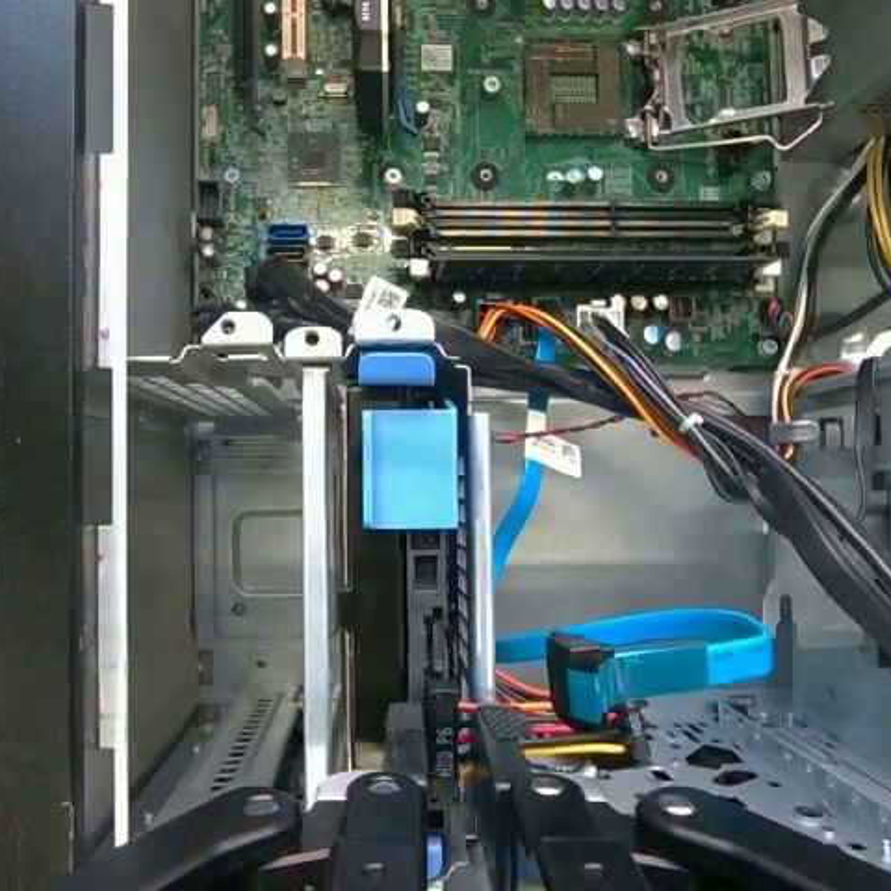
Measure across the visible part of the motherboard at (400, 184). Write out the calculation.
True size ≈ 24.1 cm
Endpoints: (197, 184), (774, 184)
Size in the image = 774 - 197 = 577 px
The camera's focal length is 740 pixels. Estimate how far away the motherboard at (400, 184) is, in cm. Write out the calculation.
Distance from the camera = focal length · true size / size in the image = 740 · 24.1 / 577 = 30.9 cm
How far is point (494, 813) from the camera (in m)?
0.121
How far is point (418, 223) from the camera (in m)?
0.290
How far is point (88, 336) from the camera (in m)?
0.146
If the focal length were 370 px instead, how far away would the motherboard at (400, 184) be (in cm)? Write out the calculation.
Distance from the camera = focal length · true size / size in the image = 370 · 24.1 / 577 = 15.5 cm
